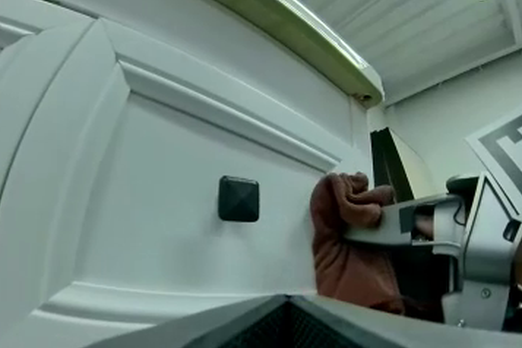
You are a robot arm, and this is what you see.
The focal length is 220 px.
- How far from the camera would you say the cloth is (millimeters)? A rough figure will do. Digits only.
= 189
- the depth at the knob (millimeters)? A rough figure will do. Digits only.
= 148
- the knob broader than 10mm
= Yes.
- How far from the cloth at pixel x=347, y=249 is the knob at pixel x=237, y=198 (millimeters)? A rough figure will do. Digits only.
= 109
